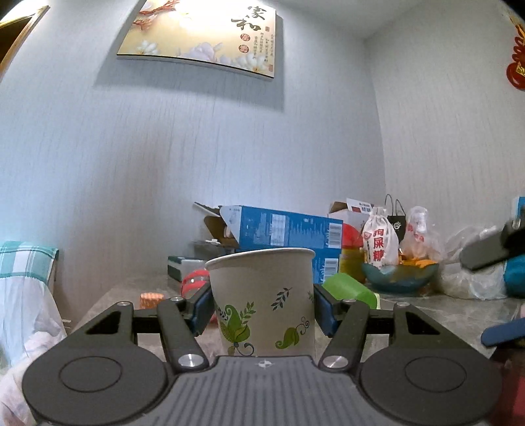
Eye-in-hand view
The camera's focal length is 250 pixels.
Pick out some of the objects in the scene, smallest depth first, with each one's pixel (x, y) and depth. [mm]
- orange block: [148, 300], 319 mm
- blue bowl: [400, 279], 551 mm
- clear plastic bag: [420, 241], 576 mm
- blue cardboard box: [243, 228], 587 mm
- white drawstring bag: [381, 241], 611 mm
- black paper bag: [397, 218], 983 mm

